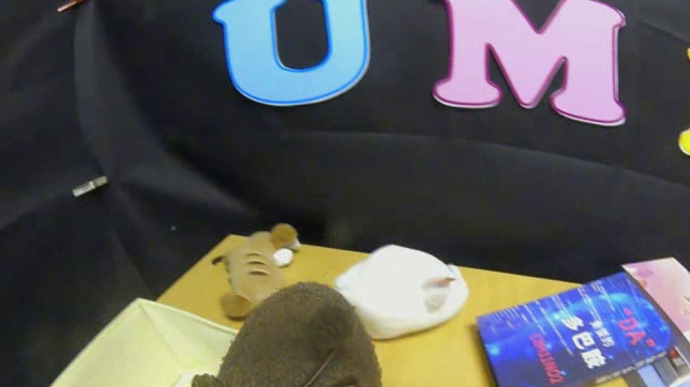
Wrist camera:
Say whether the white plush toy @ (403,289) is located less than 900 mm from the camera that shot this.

Yes

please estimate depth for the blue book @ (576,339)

337 mm

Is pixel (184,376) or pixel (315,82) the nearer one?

Pixel (184,376)

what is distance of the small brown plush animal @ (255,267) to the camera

587 mm

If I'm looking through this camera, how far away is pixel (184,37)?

667 mm

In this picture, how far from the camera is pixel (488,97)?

559 mm

